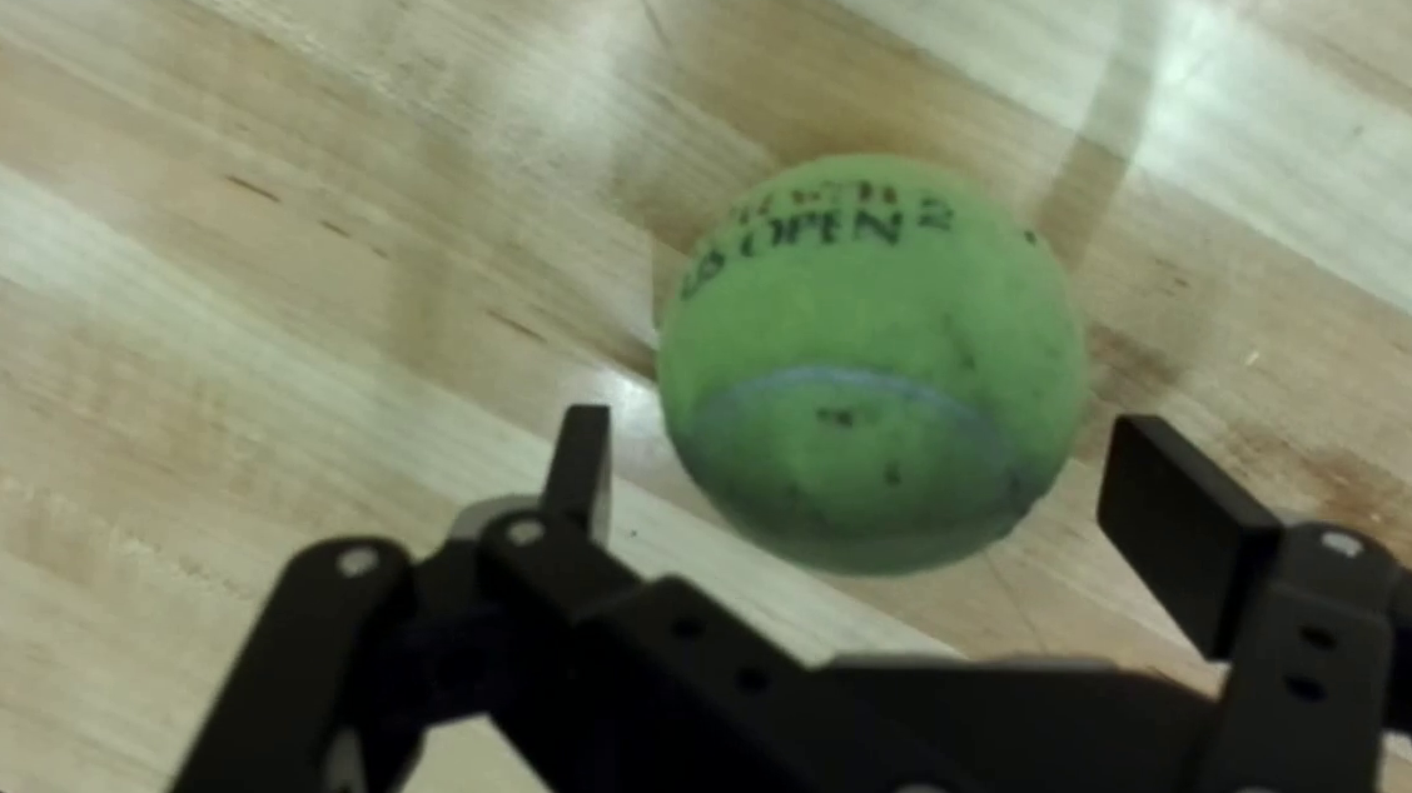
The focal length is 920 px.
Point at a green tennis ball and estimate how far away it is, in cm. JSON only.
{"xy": [870, 362], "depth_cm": 11.6}
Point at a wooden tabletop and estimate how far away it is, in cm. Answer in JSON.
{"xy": [207, 398], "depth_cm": 21.5}
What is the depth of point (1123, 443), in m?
0.15
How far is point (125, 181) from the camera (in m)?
0.20
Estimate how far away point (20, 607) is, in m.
0.25
